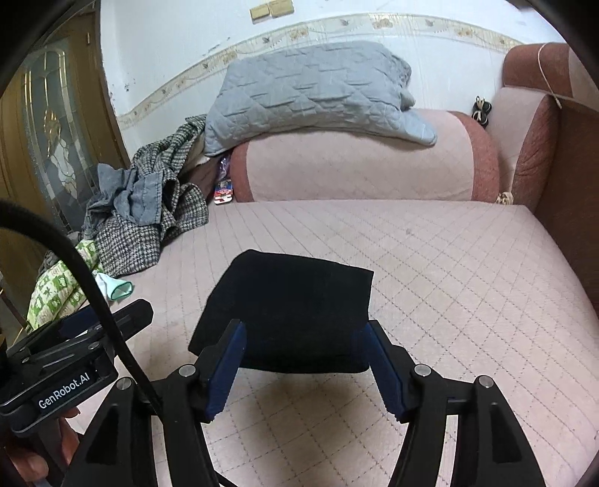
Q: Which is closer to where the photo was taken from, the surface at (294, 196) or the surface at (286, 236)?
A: Pretty sure it's the surface at (286, 236).
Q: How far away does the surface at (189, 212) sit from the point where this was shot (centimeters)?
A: About 62.0 centimetres.
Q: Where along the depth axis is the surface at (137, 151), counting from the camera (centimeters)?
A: The camera is 59.0 centimetres from the surface at (137, 151).
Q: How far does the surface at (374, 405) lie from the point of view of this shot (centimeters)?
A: About 18.5 centimetres.
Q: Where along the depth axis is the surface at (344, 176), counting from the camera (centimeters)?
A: It's 54.8 centimetres away.
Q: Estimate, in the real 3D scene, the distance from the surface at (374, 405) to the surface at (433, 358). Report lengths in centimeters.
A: About 8.3 centimetres apart.
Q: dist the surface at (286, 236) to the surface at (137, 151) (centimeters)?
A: The distance is about 65.6 centimetres.
